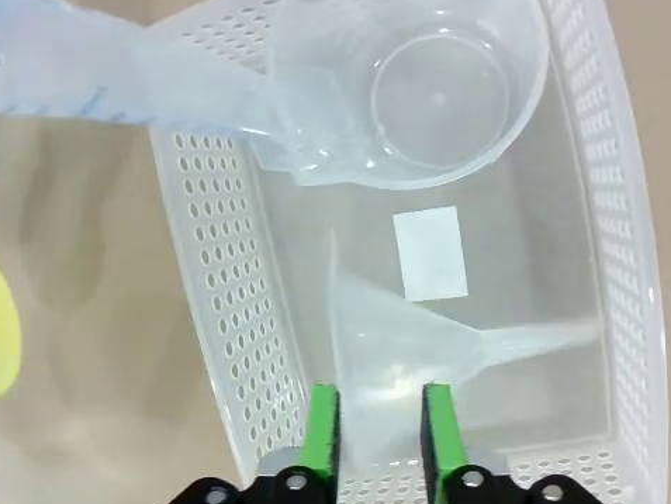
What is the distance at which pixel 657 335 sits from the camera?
0.182 m

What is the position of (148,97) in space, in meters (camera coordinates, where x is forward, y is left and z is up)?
(0.148, 0.059, 0.048)

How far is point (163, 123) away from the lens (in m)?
0.169

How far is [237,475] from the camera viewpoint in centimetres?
34.5

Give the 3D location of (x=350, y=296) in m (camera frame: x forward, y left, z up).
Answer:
(0.298, -0.009, -0.026)

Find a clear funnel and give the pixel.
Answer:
(395, 335)

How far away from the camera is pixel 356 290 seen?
29.7 cm

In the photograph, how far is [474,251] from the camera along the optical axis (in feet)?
0.895

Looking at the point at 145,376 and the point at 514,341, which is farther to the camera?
the point at 145,376

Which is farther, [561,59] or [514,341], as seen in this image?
[514,341]

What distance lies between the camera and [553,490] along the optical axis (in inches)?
3.47

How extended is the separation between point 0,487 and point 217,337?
460 mm

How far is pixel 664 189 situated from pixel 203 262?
9.71 inches

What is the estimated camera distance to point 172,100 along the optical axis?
0.529 ft

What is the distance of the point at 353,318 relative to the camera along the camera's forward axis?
300 millimetres

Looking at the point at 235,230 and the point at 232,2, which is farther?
the point at 235,230

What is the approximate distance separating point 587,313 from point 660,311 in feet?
0.255

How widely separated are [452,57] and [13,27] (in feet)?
0.737
